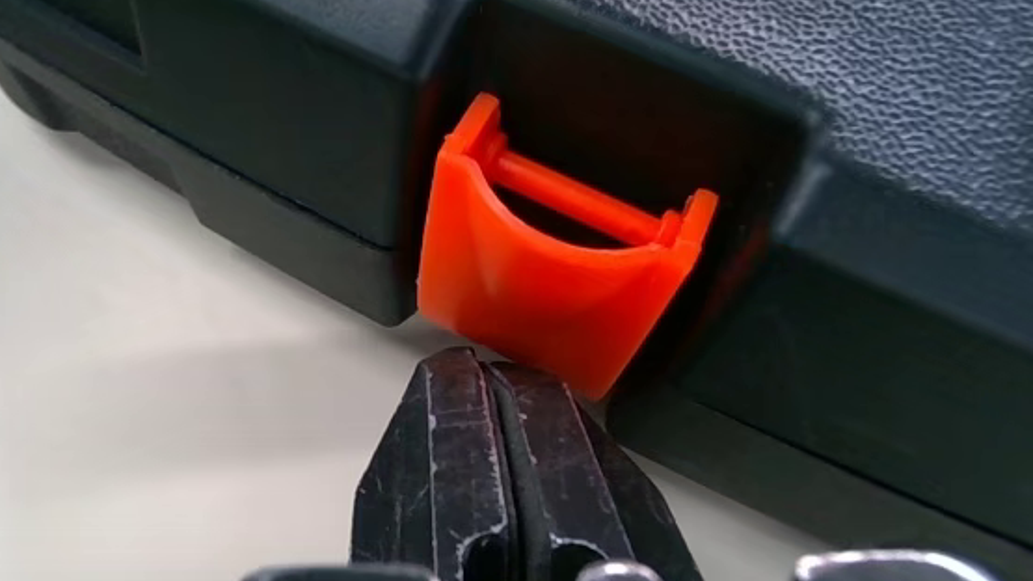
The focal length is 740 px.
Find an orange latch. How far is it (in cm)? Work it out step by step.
Position in the image: (559, 276)
Opposite edges: (428, 197), (670, 303)
Apparent span = sqrt((670 - 428)^2 + (303 - 197)^2) = 264 px
True span ≈ 2.6 cm
Depth = focal length * true span / apparent span = 740 * 2.6 / 264 = 7.3 cm
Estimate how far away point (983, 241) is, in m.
0.063
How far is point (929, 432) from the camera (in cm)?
7.7
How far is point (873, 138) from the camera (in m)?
0.065
